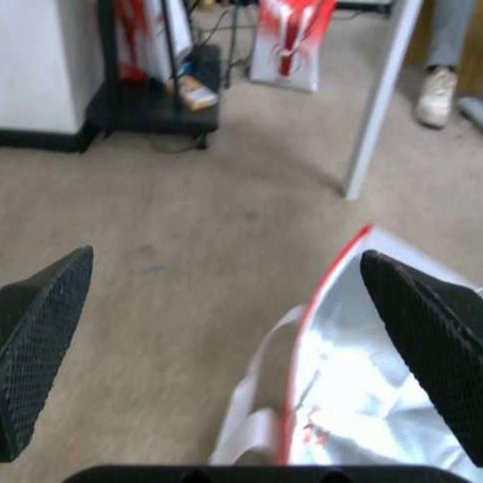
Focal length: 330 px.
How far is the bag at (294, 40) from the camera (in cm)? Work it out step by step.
Real size: about 24.7 cm
Edges: (257, 33), (320, 45)
Size in pixels = sqrt((320 - 257)^2 + (45 - 33)^2) = 64 px
Depth = focal length * real size / size in pixels = 330 * 24.7 / 64 = 127.4 cm
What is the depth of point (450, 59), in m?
1.272
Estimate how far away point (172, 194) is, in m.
0.858
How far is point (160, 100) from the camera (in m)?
1.045
